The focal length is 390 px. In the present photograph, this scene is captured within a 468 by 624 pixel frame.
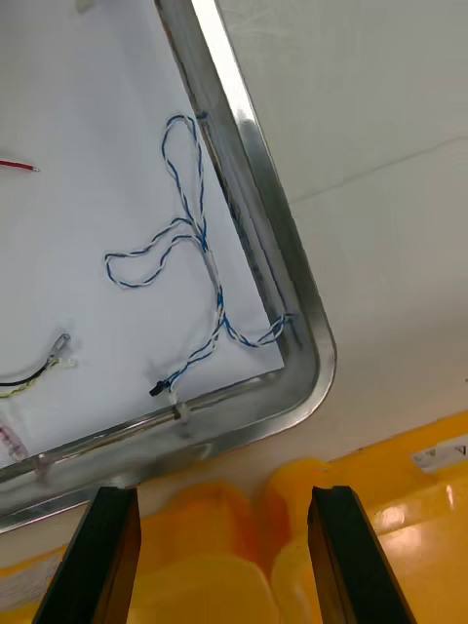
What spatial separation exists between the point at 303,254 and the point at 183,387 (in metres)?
0.10

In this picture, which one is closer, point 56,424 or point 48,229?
point 48,229

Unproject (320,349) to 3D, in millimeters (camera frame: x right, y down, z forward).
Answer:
(48, 19, 196)

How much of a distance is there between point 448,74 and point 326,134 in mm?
73

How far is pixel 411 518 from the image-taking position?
0.18m

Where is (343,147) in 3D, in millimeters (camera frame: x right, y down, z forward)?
(65, -90, 209)

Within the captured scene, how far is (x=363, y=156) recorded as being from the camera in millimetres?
211

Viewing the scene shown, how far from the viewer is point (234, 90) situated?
0.17 m

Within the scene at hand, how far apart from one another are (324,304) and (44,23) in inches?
8.15

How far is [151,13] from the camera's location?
19.2 cm

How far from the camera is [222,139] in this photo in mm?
202

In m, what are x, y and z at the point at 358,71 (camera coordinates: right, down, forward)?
(0.071, -0.128, 0.202)

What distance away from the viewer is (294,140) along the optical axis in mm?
207

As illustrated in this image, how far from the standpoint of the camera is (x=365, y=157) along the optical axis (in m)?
0.21

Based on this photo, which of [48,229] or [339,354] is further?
[339,354]

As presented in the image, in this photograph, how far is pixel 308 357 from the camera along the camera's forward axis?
206mm

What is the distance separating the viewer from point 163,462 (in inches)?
8.14

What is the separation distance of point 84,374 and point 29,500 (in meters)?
0.08

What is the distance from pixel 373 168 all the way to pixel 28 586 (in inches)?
12.15

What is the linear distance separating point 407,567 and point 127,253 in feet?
0.91
